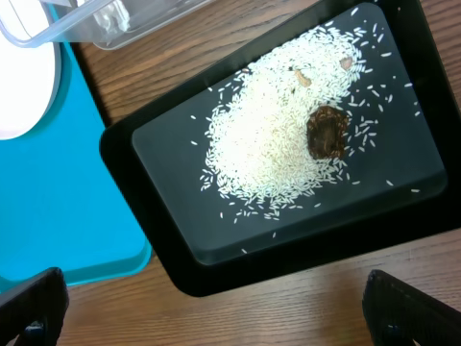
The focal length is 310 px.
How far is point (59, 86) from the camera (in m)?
0.321
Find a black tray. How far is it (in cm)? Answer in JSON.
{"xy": [373, 215], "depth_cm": 27.3}
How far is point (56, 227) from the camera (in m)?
0.386
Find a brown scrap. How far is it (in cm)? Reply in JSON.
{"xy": [327, 123], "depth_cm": 25.6}
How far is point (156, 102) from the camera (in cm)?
29.0
